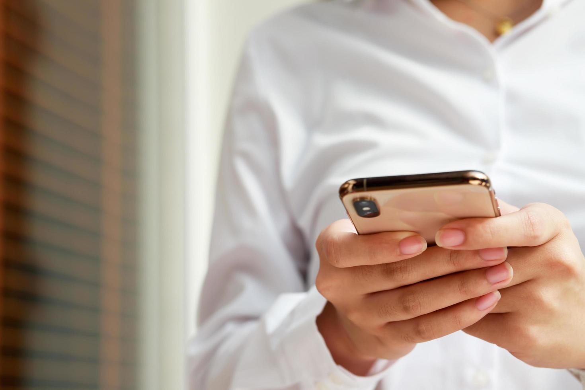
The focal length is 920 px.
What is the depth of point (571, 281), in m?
0.490
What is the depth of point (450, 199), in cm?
44.5
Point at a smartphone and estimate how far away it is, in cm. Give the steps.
Pixel: (418, 201)
Opposite edges: (344, 205), (495, 196)
Size in pixels = √((495 - 344)² + (205 - 196)²) = 151 px
Real size ≈ 7.4 cm
Distance = focal length · real size / size in pixels = 920 · 7.4 / 151 = 45.1 cm
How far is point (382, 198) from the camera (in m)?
0.451
